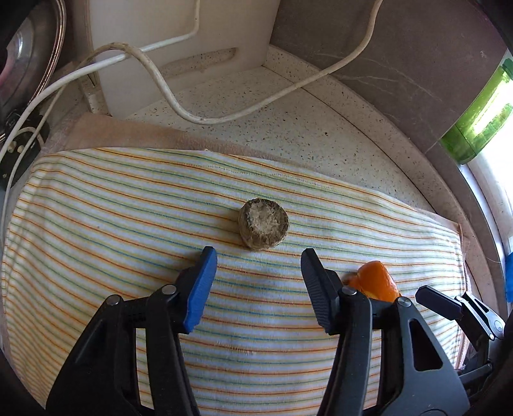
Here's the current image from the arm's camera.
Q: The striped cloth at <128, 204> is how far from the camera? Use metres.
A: 0.123 m
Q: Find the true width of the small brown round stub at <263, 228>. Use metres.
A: 0.034 m
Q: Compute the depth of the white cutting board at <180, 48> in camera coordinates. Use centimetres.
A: 16.9 cm
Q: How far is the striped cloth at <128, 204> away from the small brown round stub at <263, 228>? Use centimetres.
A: 10.0 cm
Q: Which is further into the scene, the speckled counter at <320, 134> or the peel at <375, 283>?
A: the speckled counter
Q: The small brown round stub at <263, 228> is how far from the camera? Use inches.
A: 5.0 in
